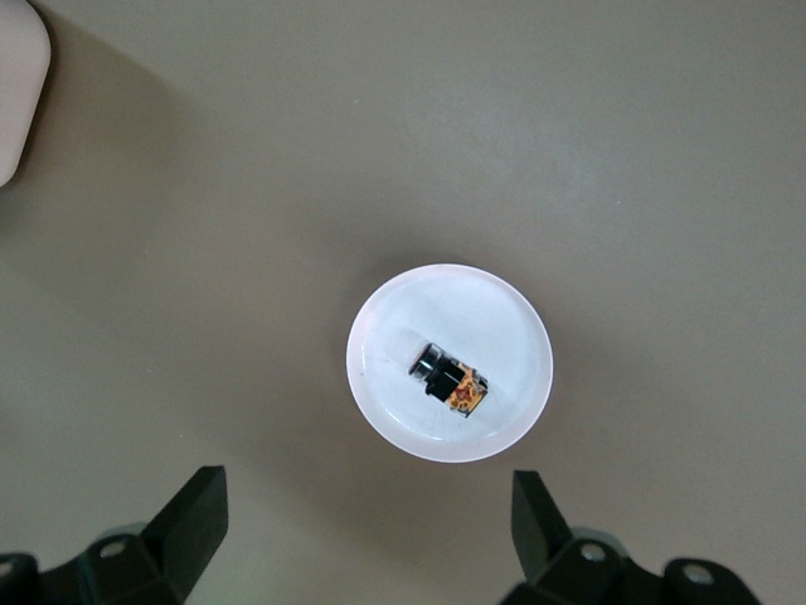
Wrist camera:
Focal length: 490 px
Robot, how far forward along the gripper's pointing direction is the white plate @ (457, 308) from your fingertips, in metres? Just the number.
0.276

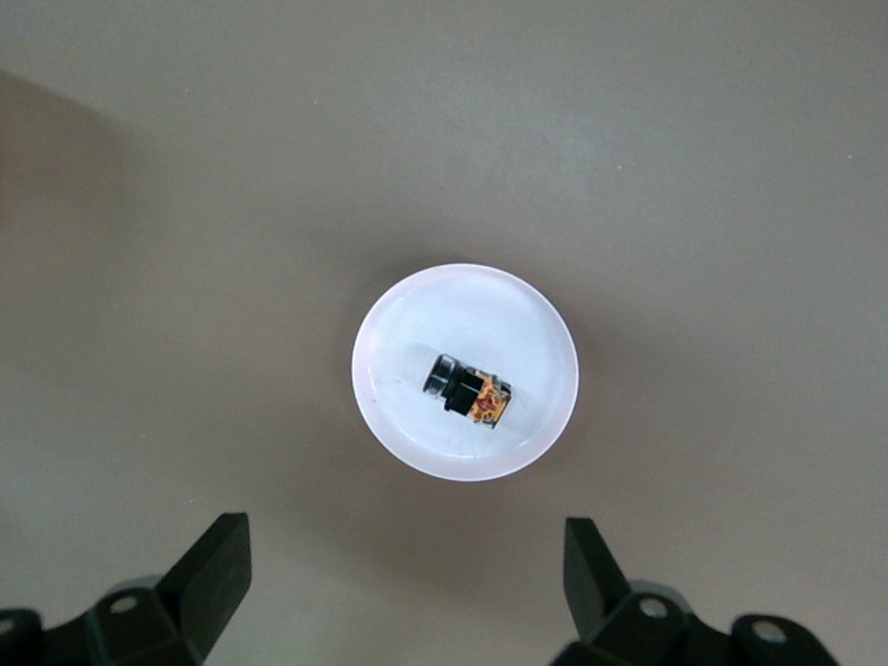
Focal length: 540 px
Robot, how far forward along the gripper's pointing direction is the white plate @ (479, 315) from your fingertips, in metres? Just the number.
0.276

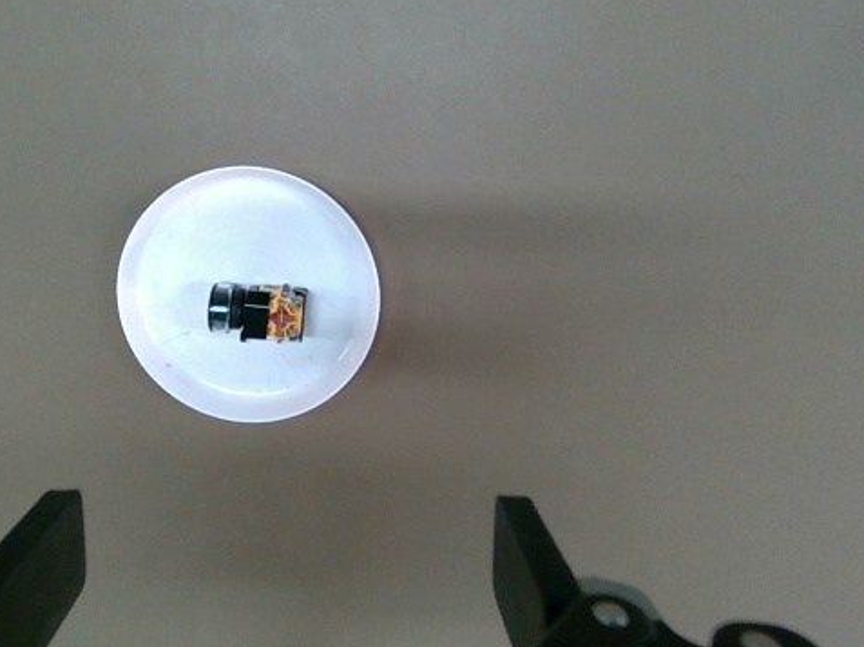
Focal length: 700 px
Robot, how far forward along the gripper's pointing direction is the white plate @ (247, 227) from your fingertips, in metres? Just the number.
0.336

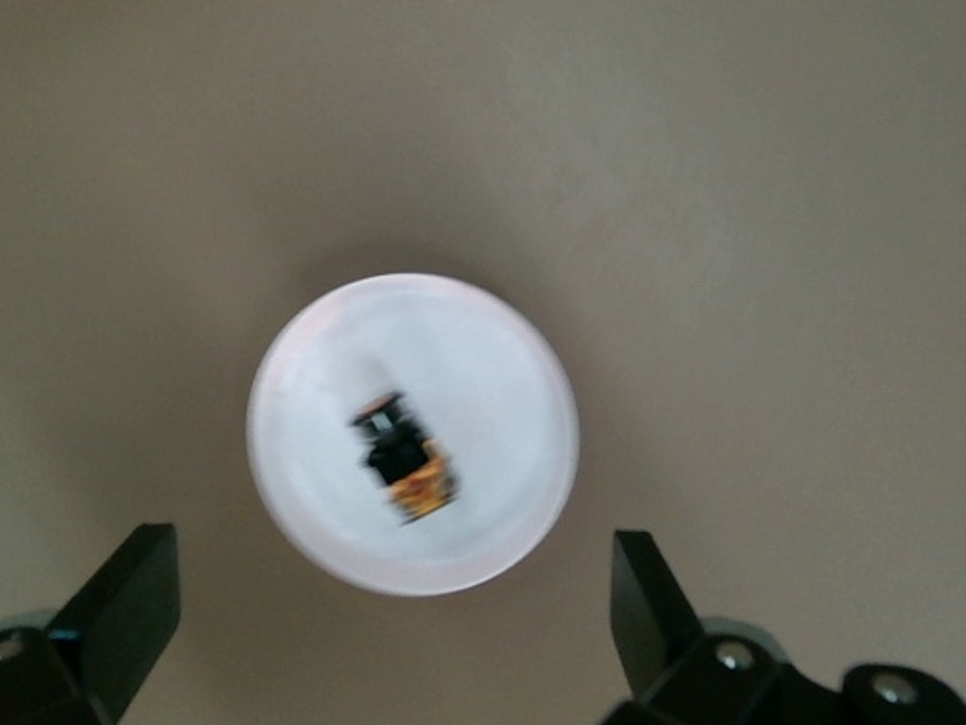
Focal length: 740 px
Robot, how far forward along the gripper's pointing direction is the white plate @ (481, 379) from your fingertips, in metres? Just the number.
0.256

